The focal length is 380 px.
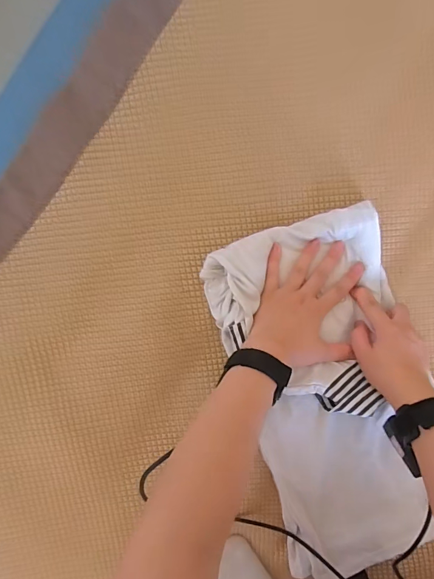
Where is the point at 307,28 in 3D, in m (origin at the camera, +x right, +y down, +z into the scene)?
(0.101, -0.270, 0.462)

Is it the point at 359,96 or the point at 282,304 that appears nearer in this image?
the point at 282,304

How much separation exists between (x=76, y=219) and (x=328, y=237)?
10.80 inches

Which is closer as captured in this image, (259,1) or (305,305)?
(305,305)

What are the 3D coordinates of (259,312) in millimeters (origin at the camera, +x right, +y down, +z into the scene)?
(49, 29, 417)

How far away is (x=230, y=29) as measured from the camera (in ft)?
1.518

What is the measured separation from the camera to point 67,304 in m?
0.430

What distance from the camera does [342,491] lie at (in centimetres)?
41.4

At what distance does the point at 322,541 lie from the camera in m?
0.405

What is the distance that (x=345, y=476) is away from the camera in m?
0.415

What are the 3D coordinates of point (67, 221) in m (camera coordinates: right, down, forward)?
(-0.155, -0.064, 0.433)

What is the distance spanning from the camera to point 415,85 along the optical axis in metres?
0.454

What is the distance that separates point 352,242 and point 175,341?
0.230 meters

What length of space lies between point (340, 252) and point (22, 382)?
38.8cm

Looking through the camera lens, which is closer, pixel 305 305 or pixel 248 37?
pixel 305 305

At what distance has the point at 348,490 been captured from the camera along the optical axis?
0.415 meters

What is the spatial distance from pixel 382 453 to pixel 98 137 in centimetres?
47.9

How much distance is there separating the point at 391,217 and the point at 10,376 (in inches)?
18.48

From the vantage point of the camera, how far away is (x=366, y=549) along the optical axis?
1.326 feet

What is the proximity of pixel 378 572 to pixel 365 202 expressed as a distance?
47.2 centimetres

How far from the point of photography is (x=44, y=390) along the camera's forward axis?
0.429m
